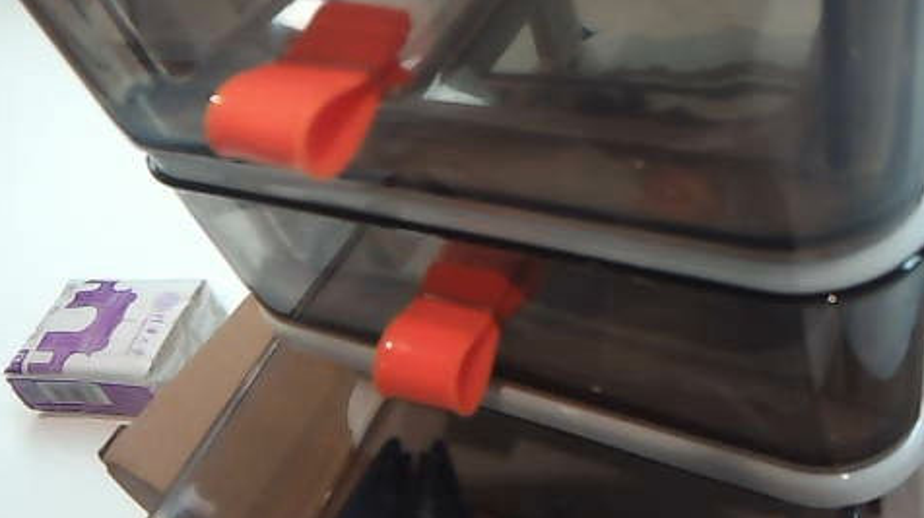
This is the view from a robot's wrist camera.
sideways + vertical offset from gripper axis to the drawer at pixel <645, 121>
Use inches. 0.9 to the right, 1.3 up
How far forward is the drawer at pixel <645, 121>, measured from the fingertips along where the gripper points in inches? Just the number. 0.7
